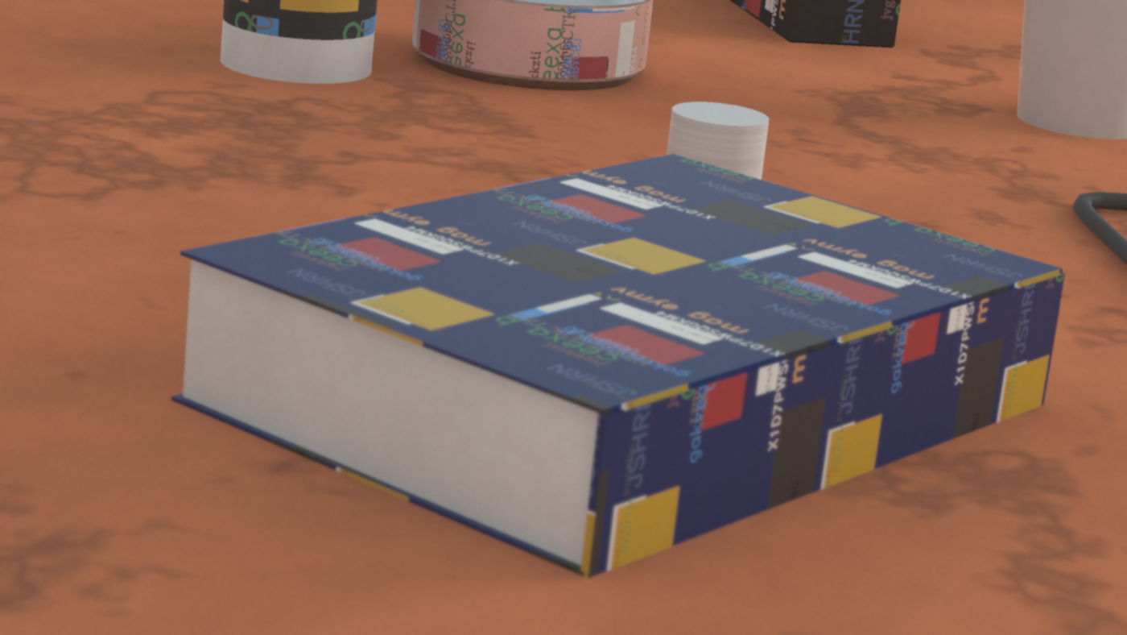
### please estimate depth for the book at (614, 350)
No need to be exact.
0.53 m.

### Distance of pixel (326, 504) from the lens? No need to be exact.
0.53 m.

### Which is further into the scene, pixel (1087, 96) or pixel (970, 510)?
Pixel (1087, 96).

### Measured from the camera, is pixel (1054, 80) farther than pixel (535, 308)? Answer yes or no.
Yes.

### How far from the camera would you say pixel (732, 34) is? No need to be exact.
1.04 m.

